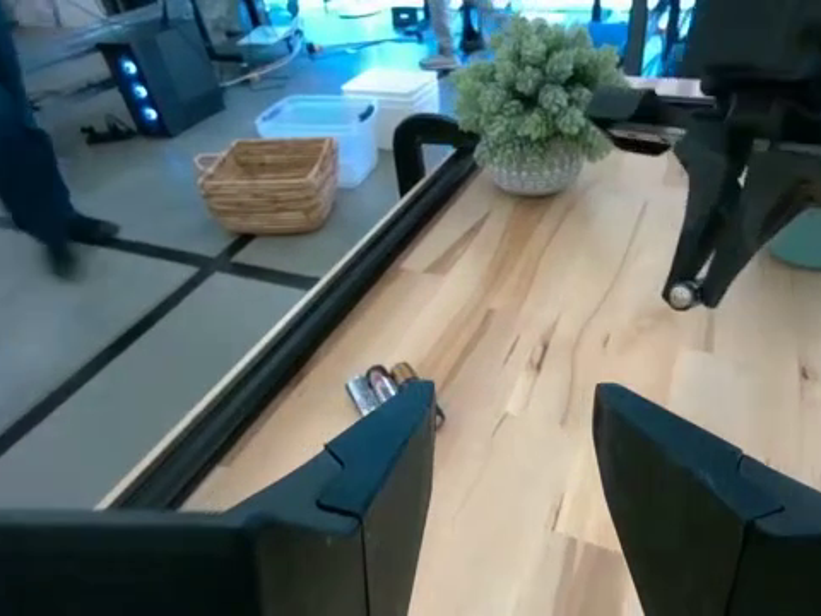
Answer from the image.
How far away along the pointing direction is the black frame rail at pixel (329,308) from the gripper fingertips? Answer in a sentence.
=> For the fingertips to be even with the black frame rail at pixel (329,308), the arm must advance 274 millimeters.
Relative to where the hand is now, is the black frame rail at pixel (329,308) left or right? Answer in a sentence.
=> In this image, the black frame rail at pixel (329,308) sits on the gripper's left.
